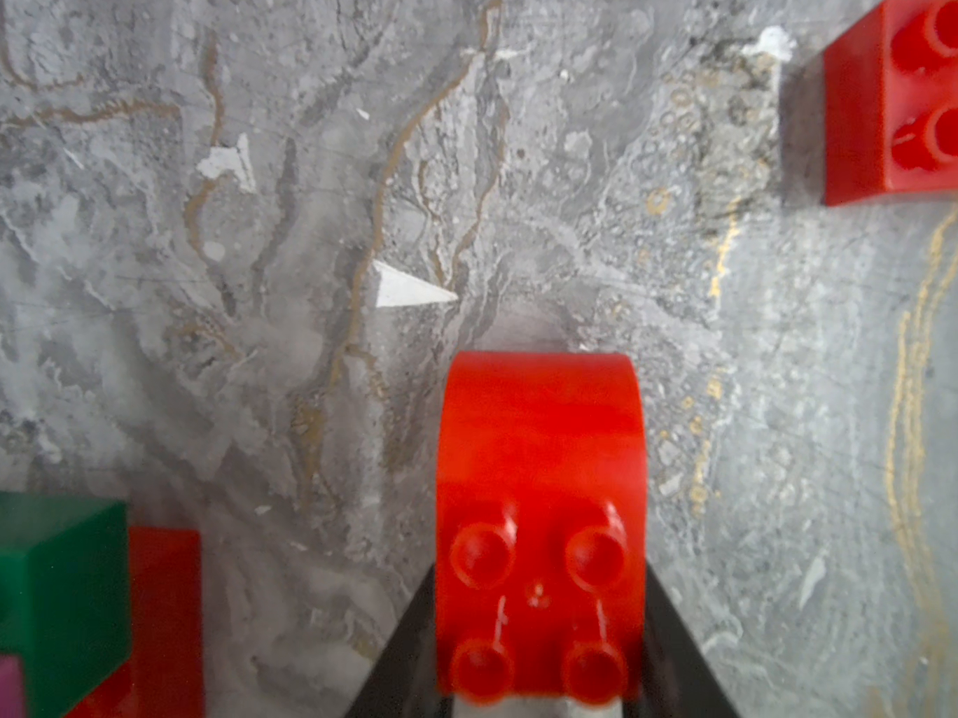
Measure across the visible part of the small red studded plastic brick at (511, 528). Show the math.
Real size: about 3.1 cm
Endpoints: (436, 527), (646, 530)
Apparent size = sqrt((646 - 436)^2 + (530 - 527)^2) = 210 px
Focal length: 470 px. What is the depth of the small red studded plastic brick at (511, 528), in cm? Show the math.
Distance = focal length * real size / apparent size = 470 * 3.1 / 210 = 6.9 cm
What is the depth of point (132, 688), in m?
0.098
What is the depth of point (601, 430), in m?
0.073
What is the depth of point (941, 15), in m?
0.081
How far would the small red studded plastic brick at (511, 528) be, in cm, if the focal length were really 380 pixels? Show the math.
Distance = focal length * real size / apparent size = 380 * 3.1 / 210 = 5.6 cm
